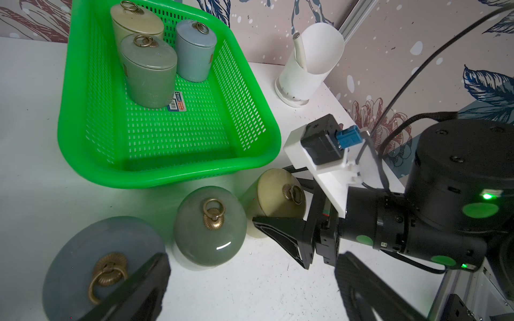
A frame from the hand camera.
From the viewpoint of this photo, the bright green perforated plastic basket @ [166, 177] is 19 centimeters away.
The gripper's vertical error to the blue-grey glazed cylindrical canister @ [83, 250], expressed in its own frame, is 4 centimeters down.
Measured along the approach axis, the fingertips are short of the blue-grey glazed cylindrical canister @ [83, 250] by 3 centimeters.
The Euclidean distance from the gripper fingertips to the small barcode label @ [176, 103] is 34 centimeters.
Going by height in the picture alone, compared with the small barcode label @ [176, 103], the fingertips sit lower.
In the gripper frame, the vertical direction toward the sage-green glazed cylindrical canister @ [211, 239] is down.
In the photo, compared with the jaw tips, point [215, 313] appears lower.
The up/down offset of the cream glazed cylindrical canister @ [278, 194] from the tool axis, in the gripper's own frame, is 6 centimeters down.
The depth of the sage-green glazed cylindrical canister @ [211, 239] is 18 centimeters.
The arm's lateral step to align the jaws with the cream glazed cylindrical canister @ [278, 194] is 3 centimeters right.
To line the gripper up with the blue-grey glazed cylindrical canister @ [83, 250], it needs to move 13 centimeters left.
